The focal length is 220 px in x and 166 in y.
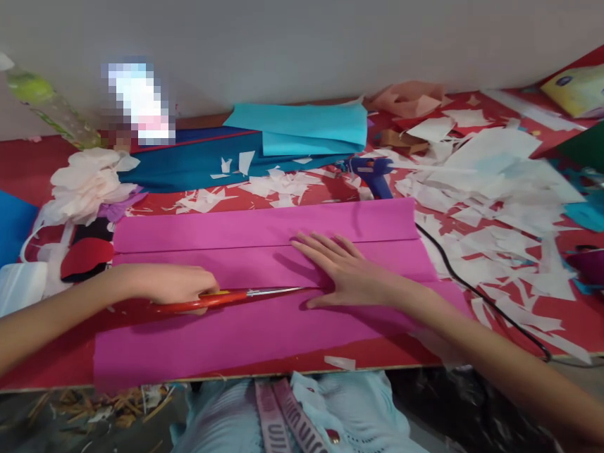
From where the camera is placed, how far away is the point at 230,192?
0.40 m

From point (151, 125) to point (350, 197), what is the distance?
17.10 inches

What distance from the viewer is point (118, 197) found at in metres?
0.34

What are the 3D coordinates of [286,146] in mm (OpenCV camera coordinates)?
(-34, -210, 446)

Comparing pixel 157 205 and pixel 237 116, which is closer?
pixel 157 205

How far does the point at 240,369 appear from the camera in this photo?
0.27 metres

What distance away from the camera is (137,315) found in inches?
10.81

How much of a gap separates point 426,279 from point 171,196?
17.87 inches

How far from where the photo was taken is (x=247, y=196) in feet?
1.31

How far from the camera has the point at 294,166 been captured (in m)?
0.45

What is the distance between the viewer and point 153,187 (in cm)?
37.4

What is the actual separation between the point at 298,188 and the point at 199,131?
266mm

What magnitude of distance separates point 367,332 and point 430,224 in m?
0.25

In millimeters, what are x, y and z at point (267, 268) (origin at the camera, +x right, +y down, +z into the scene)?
(-52, 82, 328)

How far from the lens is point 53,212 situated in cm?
27.5

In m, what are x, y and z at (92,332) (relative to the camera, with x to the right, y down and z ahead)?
(-0.300, 0.205, 0.254)

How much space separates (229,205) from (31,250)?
0.37m

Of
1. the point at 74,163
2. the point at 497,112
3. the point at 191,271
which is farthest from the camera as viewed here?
the point at 497,112

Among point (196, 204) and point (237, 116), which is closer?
point (196, 204)

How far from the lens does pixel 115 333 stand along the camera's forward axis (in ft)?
0.85

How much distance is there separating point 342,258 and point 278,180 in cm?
21.4

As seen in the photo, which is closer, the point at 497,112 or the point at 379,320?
the point at 379,320

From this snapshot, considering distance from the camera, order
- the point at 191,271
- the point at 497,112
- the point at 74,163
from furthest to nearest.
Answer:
the point at 497,112, the point at 74,163, the point at 191,271
